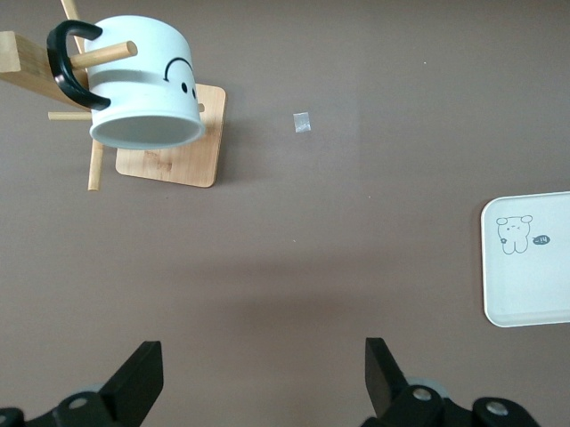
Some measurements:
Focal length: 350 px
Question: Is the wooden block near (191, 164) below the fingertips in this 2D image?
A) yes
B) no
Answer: B)

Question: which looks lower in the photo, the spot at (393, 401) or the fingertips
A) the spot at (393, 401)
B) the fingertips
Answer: A)

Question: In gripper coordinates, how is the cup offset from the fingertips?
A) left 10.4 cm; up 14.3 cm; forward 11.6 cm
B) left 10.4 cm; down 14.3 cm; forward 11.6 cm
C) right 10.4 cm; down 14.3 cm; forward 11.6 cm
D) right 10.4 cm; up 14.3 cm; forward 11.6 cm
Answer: A)

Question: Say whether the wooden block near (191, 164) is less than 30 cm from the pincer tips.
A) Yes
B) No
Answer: B)

